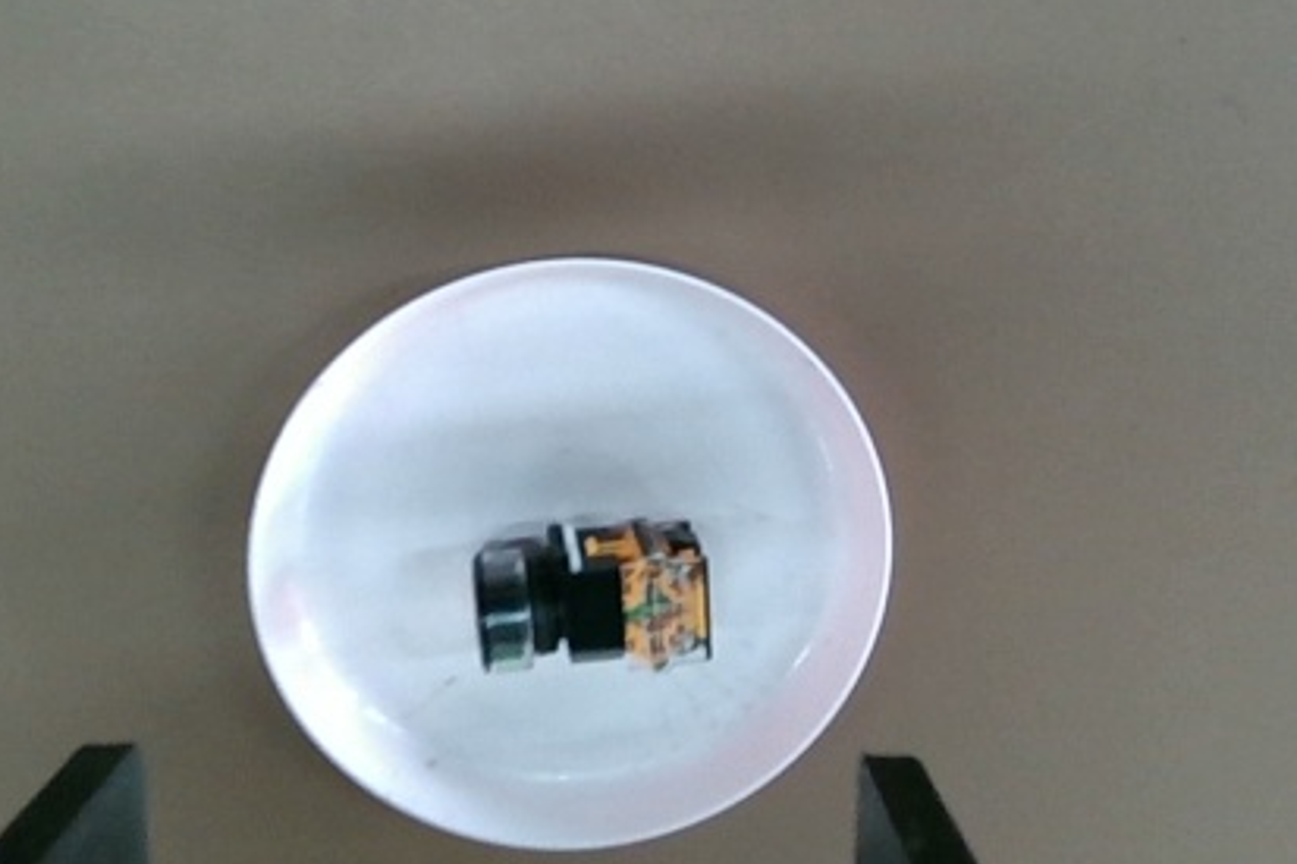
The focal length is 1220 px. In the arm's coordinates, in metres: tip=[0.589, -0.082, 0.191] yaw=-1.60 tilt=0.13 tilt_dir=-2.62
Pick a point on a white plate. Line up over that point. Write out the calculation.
White plate: at (566, 391)
Where the gripper would land: (501, 400)
Offset right in the picture ≈ 0.019 m
Offset up in the picture ≈ 0.003 m
Picture right, in the arm's axes = (cos(yaw), sin(yaw)) = (cos(-1.60), sin(-1.60)) = (-0.029, -1.000)
Picture up, in the arm's axes = (-sin(yaw), cos(yaw)) = (1.000, -0.029)
Move = offset right × picture right + offset up × picture up = 0.019 × (-0.029, -1.000) + 0.003 × (1.000, -0.029) = (0.002, -0.019) m
Goal = tip + move = (0.589, -0.082) + (0.002, -0.019) = (0.591, -0.101) m
Distance to move = √(0.002² + (-0.019)²) = 0.019 m
Lined up before the move (within 0.02 m)? 0.019 < 0.02, so yes
